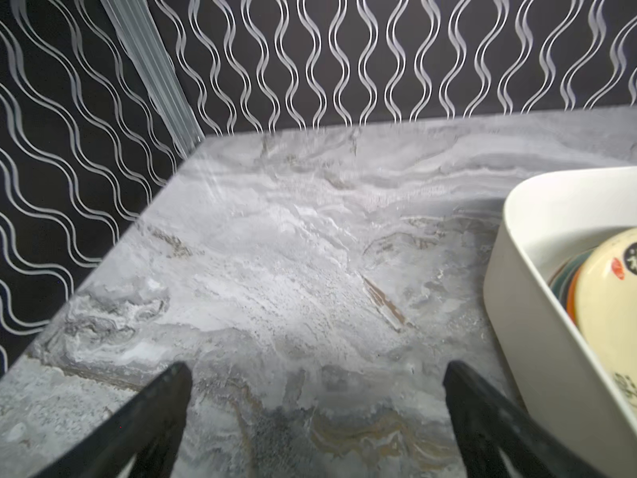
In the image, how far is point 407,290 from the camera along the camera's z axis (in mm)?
212

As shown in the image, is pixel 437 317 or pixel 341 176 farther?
pixel 341 176

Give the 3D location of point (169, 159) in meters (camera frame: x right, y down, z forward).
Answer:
(-0.247, -0.124, 0.439)

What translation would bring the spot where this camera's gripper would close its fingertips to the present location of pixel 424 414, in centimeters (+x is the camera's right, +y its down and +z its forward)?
(6.2, 4.9, 6.4)

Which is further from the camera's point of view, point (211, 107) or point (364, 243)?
point (211, 107)

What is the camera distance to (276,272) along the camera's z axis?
0.244 m

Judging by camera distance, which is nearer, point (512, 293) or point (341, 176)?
point (512, 293)

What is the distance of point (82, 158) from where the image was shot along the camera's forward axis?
1.026 ft

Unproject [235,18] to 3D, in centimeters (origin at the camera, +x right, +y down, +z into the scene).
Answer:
(-12.0, -29.8, 37.2)

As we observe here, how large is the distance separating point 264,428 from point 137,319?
14.5 centimetres

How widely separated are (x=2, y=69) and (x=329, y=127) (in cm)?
36.4

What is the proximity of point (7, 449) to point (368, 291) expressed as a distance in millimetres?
259

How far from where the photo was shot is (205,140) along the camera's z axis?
456 mm

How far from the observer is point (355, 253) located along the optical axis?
0.804 ft

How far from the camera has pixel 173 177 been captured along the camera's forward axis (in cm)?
39.0

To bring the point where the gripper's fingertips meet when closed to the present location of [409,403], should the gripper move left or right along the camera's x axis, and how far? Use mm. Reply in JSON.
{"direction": "right", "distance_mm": 54}

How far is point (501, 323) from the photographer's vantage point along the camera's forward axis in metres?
0.166

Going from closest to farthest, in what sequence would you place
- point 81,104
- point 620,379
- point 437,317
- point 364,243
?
point 620,379, point 437,317, point 364,243, point 81,104

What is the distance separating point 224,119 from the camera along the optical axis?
469 millimetres

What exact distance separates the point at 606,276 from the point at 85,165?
0.481 m

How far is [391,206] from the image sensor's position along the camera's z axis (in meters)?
0.278

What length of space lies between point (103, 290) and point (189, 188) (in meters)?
0.153

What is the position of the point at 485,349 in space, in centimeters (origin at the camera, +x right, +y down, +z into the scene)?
(10.9, 6.7, 17.7)

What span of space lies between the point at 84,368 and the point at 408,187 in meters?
0.326

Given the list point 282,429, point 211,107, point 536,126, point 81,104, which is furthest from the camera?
point 211,107

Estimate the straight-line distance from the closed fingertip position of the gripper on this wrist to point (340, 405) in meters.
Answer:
0.089

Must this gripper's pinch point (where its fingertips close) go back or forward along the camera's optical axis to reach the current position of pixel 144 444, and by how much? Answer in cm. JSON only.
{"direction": "back", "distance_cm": 2.0}
